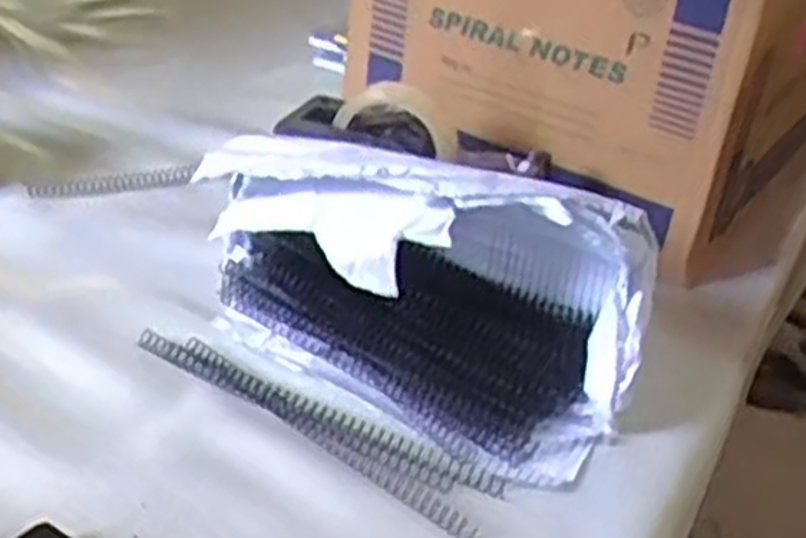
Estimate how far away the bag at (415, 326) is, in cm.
61.9
